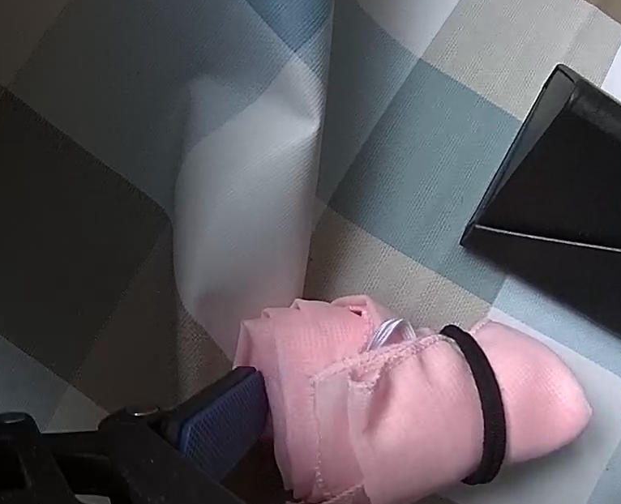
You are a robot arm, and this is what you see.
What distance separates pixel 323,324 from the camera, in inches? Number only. 5.8
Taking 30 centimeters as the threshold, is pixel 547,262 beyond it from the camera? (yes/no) no
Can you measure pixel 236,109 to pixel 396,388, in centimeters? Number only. 8.2
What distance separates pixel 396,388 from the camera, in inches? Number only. 5.3
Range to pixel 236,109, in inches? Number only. 6.2
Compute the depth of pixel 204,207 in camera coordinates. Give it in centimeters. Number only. 15.6
